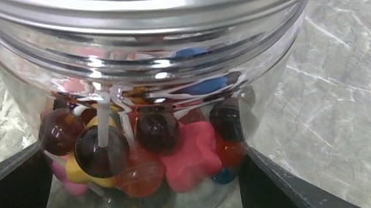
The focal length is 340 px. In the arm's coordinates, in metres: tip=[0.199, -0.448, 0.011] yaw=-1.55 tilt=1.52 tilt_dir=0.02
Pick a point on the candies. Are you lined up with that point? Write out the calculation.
Candies: pixel (185, 154)
Going straight down, the gripper lands at: (148, 159)
Offset right in the picture ≈ 0.011 m
Offset up in the picture ≈ -0.029 m
Picture right, in the arm's axes = (cos(yaw), sin(yaw)) = (cos(-1.55), sin(-1.55)) = (0.021, -1.000)
Picture up, in the arm's axes = (-sin(yaw), cos(yaw)) = (1.000, 0.021)
Move = offset right × picture right + offset up × picture up = 0.011 × (0.021, -1.000) + (-0.029) × (1.000, 0.021) = (-0.029, -0.012) m
New position = tip + move = (0.199, -0.448) + (-0.029, -0.012) = (0.170, -0.460) m
Distance to move = √((-0.029)² + (-0.012)²) = 0.031 m
Lined up (within 0.02 m)? 0.031 ≥ 0.02, so no
